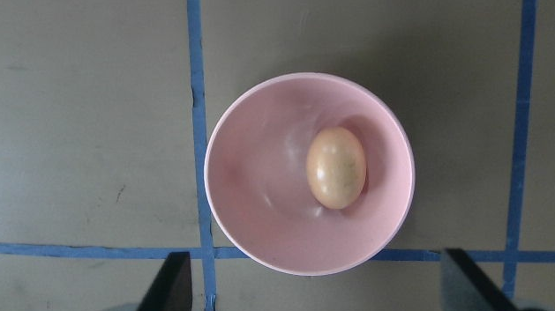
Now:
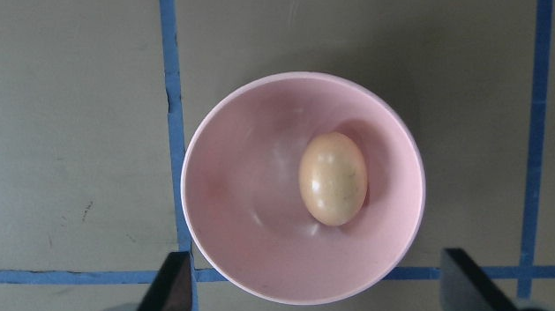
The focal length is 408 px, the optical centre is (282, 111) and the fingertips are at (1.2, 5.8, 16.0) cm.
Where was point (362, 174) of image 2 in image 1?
[361, 163]
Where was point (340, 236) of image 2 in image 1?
[341, 218]
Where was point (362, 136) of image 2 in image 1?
[362, 130]
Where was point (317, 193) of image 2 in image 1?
[321, 180]
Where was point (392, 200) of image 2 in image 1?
[387, 187]
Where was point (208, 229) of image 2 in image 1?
[227, 210]
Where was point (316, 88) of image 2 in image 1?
[322, 87]
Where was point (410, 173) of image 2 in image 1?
[403, 163]
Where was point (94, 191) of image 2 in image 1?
[127, 176]
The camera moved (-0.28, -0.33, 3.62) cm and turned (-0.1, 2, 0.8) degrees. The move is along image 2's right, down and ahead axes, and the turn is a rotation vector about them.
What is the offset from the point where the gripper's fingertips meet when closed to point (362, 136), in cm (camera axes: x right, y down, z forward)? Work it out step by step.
In image 1: (362, 130)
Lens distortion: small
With the camera's turn undone = (362, 130) rotated by (0.1, -2, -0.8) degrees = (348, 128)
Shift in x = 348 − 362 = -14 px
Pixels from centre = 348 − 282 = 66 px
Depth = (focal length × move right − pixels from centre × move ahead) / shift = (408 × (-0.28) − 66 × 3.62) / (-14) = (-114.24 − 238.92) / (-14) = -353.16 / (-14) = 25.2 cm
Right of the camera = (x − centre x) × depth / focal length = (362 − 282) × 25.2 / 408 = 4.9 cm
Down from the camera = (y − centre y) × depth / focal length = (136 − 111) × 25.2 / 408 = 1.5 cm
From the fingertips = (right, down, depth) − fingertips = (4.9, 1.5, 25.2) − (1.2, 5.8, 16.0) = (3.7, -4.3, 9.2) cm
Between the fingers? no
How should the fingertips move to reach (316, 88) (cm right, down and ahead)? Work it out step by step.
In image 1: (322, 87)
Lens distortion: small, but there's too little parallax to triangulate reliably
Depth by eye ≈ 23.0 cm
Right of the camera = (x − centre x) × depth / focal length = (316 − 282) × 23.0 / 408 = 1.9 cm
Down from the camera = (y − centre y) × depth / focal length = (88 − 111) × 23.0 / 408 = -1.3 cm
From the fingertips = (right, down, depth) − fingertips = (1.9, -1.3, 23.0) − (1.2, 5.8, 16.0) = (0.7, -7.1, 7.0) cm
Between the fingers? no
